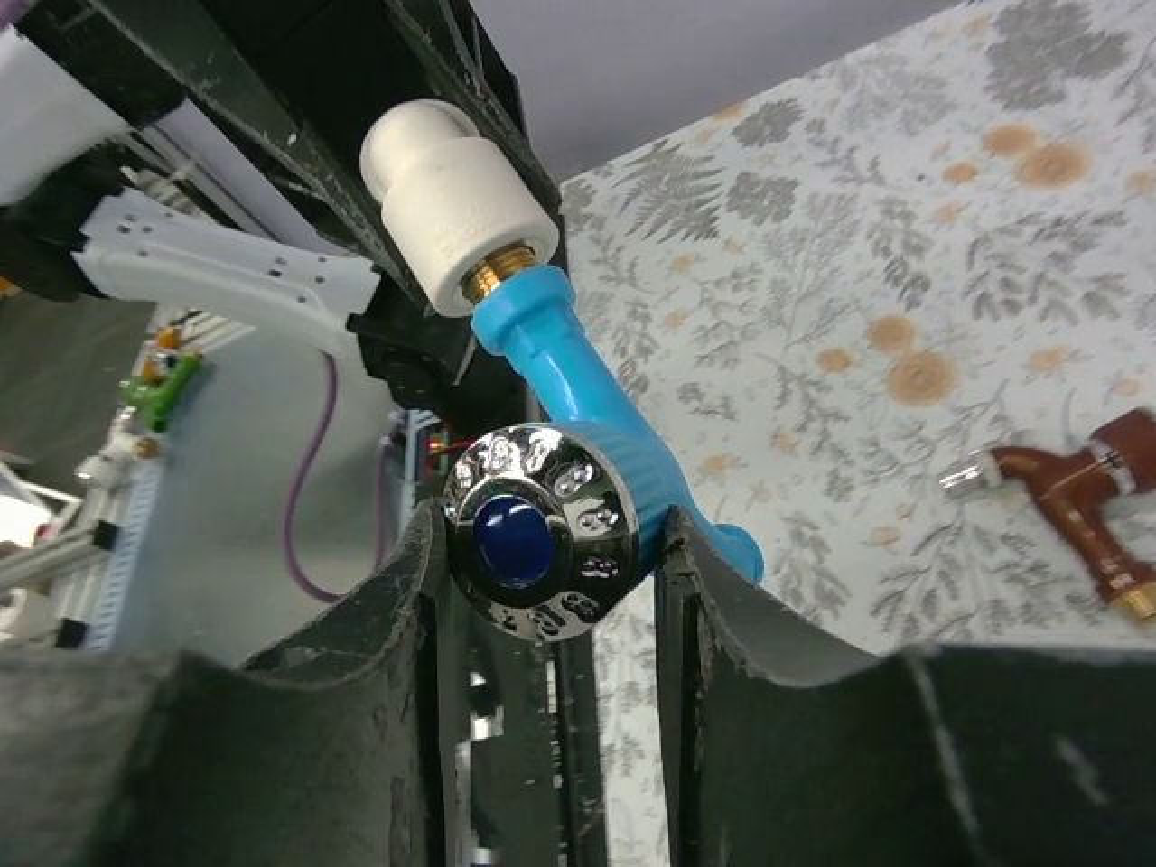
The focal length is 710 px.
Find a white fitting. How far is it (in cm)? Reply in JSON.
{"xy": [452, 194], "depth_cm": 17.1}
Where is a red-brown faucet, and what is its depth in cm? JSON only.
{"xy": [1070, 488], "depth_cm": 34.8}
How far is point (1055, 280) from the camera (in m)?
0.43
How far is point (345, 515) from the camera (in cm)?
60.4
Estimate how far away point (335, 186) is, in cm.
18.6
